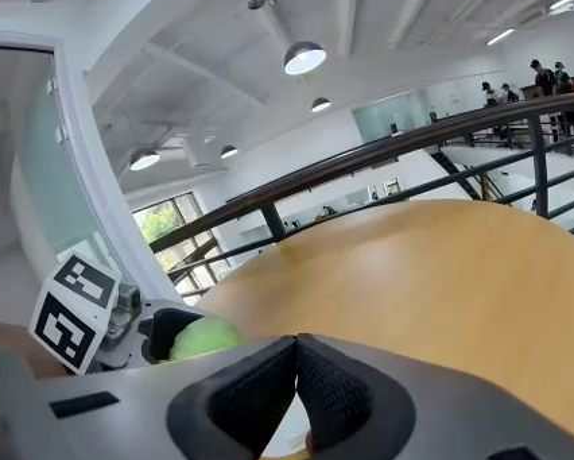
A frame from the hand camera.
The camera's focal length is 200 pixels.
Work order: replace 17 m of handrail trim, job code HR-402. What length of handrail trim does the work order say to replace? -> 17 m
How much distance separates the camera from the spot at (150, 118), in meters? Reply in plain English. -> About 3.52 m from the camera.
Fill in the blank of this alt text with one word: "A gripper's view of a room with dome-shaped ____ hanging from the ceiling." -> Lamps
Can you see whether the point at (200, 336) or the spot at (452, 154) is farther from the camera? Reply in plain English. -> The spot at (452, 154) is the farther one.
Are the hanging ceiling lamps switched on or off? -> Switched on
what depth is the spot at (297, 420) at
(Unit: meters) Reply in plain English. -> 0.19 m from the camera.
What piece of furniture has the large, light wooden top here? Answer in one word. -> Table
Please report the distance between the lens and the spot at (427, 88). (Unit: meters) Reply in plain English. -> Close to 4.56 m.
